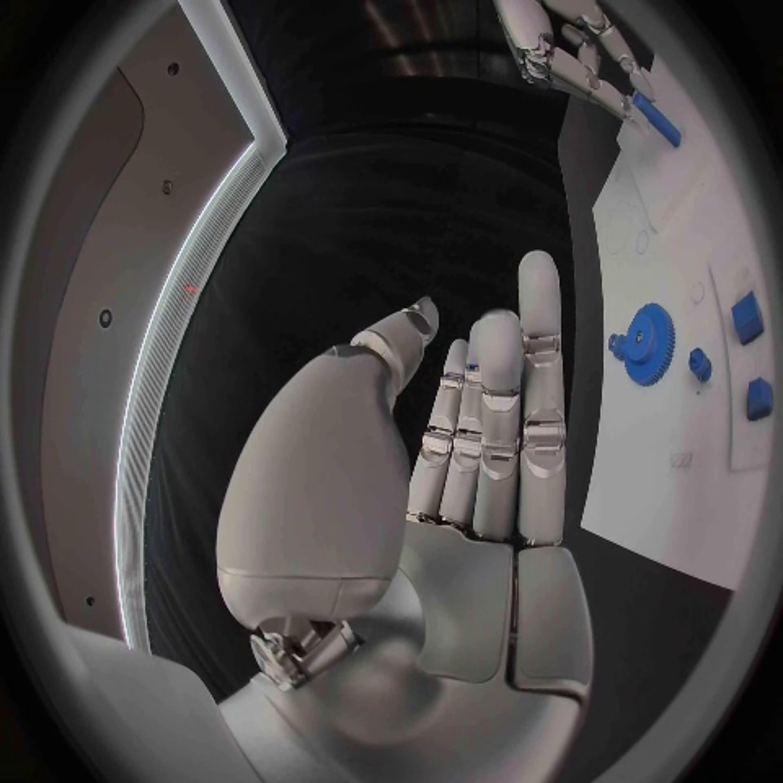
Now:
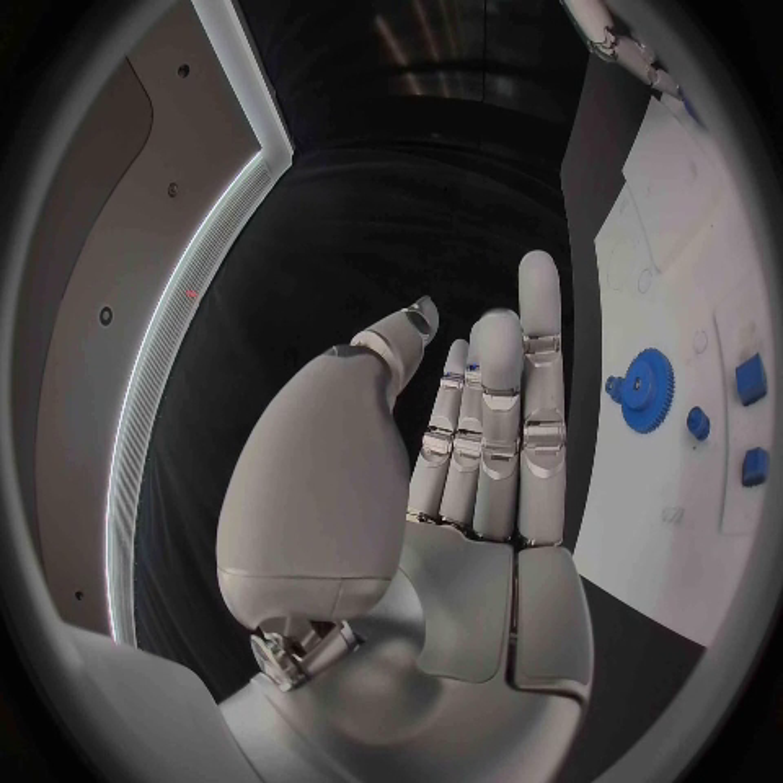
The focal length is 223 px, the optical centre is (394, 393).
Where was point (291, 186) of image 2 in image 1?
[286, 175]
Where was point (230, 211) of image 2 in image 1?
[226, 204]
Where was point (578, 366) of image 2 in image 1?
[580, 334]
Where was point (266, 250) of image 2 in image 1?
[264, 239]
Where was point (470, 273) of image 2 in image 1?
[470, 250]
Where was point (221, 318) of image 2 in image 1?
[221, 310]
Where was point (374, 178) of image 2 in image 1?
[370, 162]
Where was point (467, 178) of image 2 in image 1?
[464, 158]
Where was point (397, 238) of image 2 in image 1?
[396, 220]
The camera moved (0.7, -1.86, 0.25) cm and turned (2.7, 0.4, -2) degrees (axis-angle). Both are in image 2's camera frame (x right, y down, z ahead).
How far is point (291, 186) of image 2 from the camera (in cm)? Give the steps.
In image 1: (286, 175)
Lens distortion: too large to triangulate
Depth by eye ≈ 100.7 cm
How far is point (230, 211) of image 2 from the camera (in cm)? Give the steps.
In image 1: (226, 204)
Lens distortion: too large to triangulate
Depth by eye ≈ 91.4 cm
